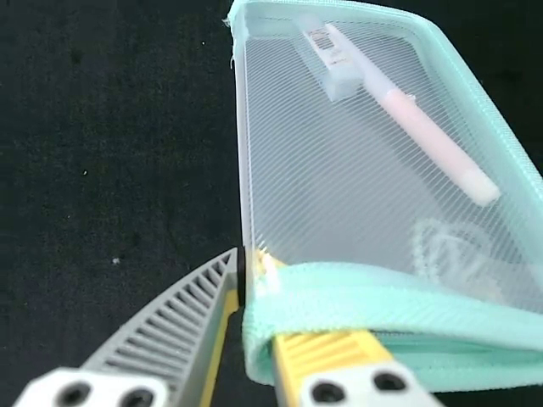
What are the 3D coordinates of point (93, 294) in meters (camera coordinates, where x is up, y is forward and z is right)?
(-0.060, 0.241, -0.105)

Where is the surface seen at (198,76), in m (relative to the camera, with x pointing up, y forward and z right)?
(0.076, 0.242, -0.040)

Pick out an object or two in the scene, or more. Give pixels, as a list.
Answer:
- pouch (339, 195)

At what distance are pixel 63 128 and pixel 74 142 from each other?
1.1 centimetres

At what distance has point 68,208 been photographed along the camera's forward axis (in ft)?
0.796

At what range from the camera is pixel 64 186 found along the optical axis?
0.243 m

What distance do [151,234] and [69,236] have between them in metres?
0.051

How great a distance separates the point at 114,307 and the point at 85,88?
0.450ft

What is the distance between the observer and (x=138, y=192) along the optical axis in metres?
0.243

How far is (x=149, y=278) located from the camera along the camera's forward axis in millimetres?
244

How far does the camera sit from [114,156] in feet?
0.795

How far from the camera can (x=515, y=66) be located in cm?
24.4

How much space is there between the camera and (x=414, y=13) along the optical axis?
243 millimetres

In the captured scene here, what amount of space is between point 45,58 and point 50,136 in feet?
0.160

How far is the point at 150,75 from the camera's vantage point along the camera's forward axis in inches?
9.51
